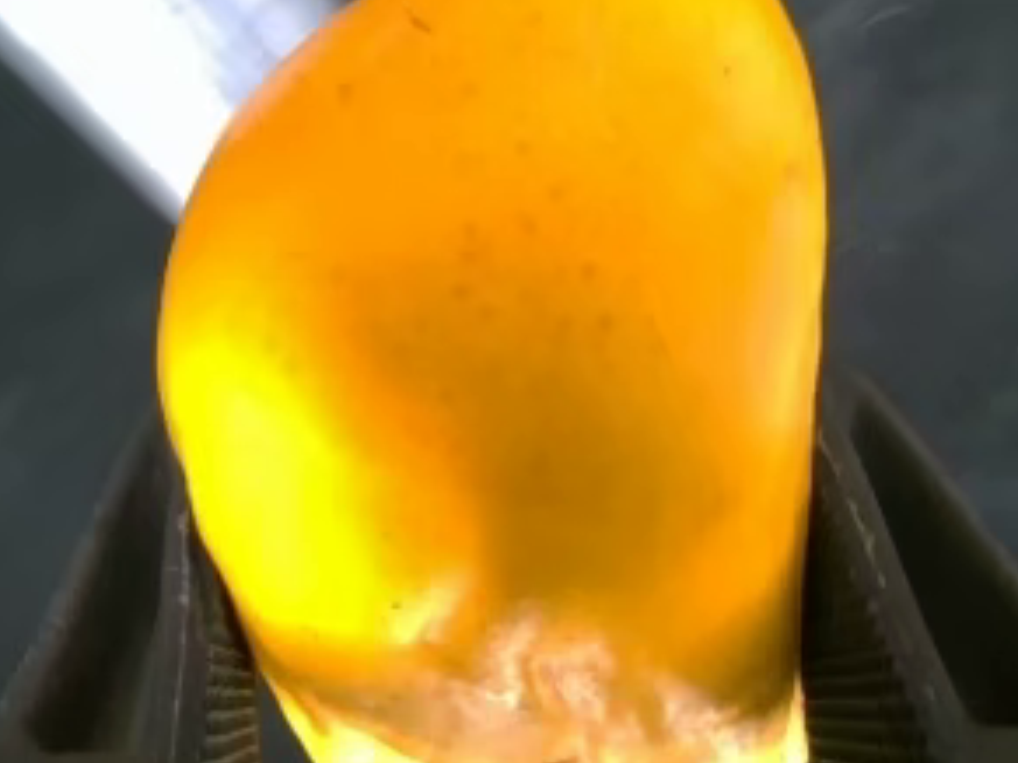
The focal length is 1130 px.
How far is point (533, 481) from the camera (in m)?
0.078
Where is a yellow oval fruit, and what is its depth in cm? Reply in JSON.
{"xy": [488, 316], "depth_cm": 7.4}
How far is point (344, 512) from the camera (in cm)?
7.9
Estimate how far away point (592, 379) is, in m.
0.075
